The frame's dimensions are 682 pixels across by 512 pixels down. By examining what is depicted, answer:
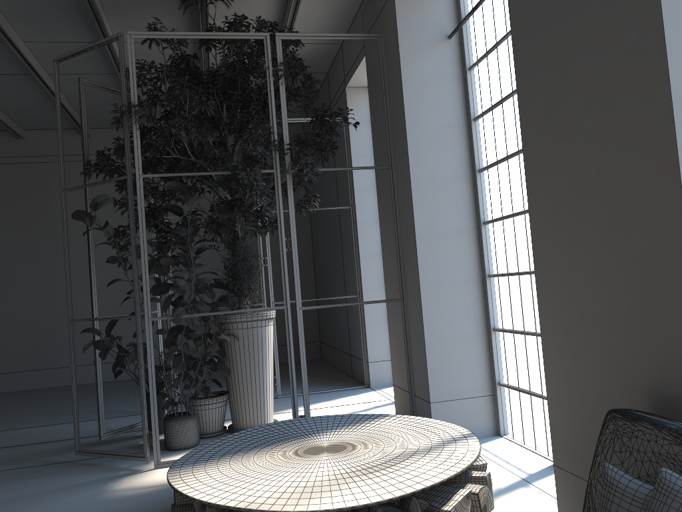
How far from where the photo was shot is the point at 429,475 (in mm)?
2703

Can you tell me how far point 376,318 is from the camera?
24.0ft

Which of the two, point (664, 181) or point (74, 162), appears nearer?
point (664, 181)

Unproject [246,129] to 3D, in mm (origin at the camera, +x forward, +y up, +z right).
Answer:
(5609, 1199, -895)

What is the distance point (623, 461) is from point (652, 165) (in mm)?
1037

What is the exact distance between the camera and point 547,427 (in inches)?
158

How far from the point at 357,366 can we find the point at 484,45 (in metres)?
4.61

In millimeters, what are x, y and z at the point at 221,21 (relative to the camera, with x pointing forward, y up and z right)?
(6593, 2621, -1334)

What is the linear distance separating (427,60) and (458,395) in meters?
2.68

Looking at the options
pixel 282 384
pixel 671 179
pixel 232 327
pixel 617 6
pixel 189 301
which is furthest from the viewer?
pixel 282 384

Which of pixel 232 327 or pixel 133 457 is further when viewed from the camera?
pixel 232 327

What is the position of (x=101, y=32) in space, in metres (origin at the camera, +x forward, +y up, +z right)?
(6.40, 2.42, -2.59)

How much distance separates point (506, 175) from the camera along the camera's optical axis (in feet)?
14.1

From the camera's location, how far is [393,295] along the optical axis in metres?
5.32

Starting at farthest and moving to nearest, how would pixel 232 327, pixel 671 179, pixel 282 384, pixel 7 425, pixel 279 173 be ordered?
pixel 282 384 → pixel 7 425 → pixel 232 327 → pixel 279 173 → pixel 671 179

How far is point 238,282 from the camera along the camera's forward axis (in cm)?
548

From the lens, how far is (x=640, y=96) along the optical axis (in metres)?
2.14

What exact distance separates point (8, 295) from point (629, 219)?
32.7 feet

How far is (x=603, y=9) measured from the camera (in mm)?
2309

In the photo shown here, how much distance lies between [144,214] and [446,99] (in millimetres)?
2574

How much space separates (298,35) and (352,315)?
4.03 m

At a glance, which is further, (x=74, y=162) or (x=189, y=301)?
(x=74, y=162)

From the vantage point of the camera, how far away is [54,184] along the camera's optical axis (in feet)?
32.7
